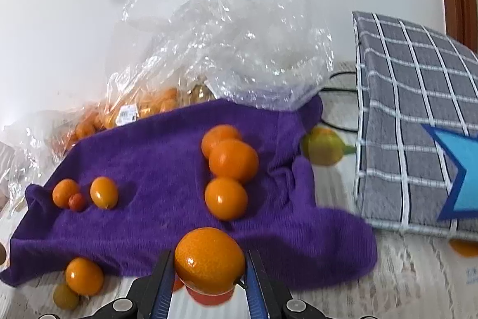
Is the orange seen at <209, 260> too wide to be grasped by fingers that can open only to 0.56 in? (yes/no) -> yes
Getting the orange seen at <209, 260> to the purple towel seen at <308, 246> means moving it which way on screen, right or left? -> right
